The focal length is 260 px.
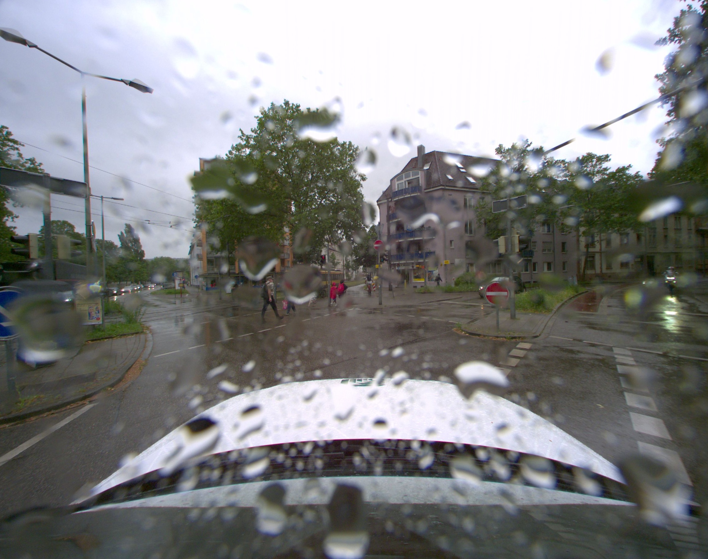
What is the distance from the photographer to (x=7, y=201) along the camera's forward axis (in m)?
19.5

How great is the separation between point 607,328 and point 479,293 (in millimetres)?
3498

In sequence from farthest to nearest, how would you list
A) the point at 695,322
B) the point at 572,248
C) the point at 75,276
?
the point at 572,248 → the point at 695,322 → the point at 75,276

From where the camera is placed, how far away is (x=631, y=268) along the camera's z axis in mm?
42911

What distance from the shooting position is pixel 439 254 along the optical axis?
105ft

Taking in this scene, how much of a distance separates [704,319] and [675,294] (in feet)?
54.1

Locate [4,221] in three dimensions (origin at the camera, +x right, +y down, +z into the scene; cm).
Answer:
(-2819, -441, 2105)

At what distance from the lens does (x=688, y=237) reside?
48.3 metres

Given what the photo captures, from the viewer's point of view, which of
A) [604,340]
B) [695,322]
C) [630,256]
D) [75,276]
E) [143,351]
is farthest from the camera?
[630,256]

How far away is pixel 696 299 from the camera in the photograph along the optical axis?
13.4 m

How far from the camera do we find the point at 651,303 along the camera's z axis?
12.1m

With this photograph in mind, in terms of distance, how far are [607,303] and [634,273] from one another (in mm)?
44925

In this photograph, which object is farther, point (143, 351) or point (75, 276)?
point (143, 351)

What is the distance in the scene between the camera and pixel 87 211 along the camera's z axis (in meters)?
8.33

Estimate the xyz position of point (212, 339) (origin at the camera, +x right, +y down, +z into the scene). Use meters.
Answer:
(-13.83, 5.76, 24.97)

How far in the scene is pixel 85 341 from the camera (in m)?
3.80

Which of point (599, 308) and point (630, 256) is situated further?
point (630, 256)

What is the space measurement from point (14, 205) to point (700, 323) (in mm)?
41296

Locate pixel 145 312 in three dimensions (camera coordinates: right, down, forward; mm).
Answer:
(-8584, 1378, 10647)

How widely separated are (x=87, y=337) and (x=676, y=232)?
245ft

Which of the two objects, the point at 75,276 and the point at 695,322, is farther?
the point at 695,322

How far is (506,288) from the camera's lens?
6.96m

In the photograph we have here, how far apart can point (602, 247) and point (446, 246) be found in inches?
1117
